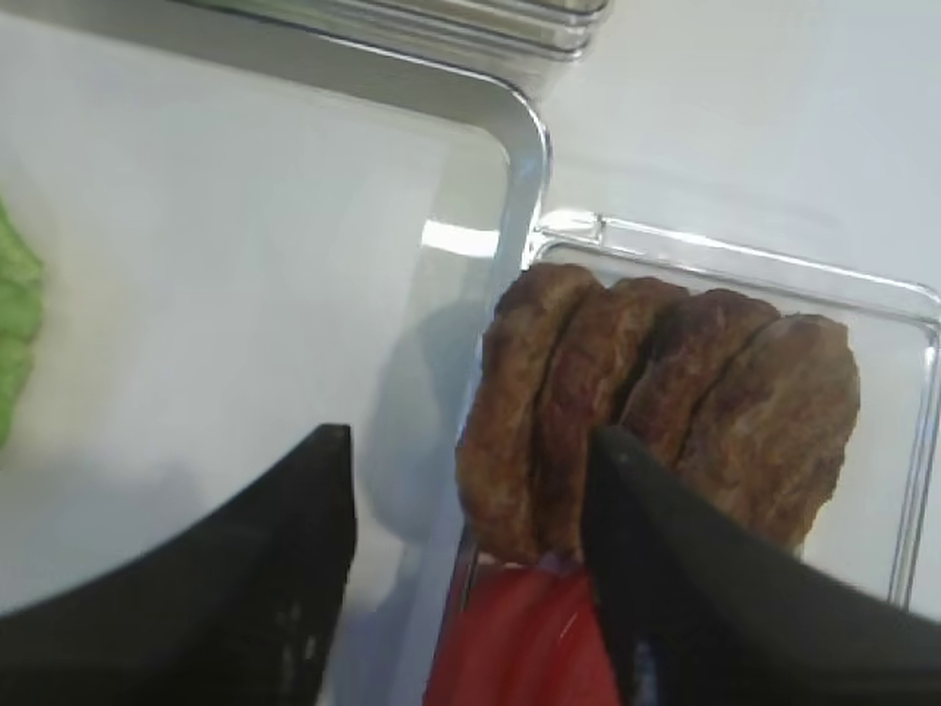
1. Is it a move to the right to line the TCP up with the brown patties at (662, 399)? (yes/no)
Yes.
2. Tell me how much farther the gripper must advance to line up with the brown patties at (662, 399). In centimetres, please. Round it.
7cm.
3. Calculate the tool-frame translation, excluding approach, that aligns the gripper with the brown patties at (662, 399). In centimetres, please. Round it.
5cm right and 2cm down.
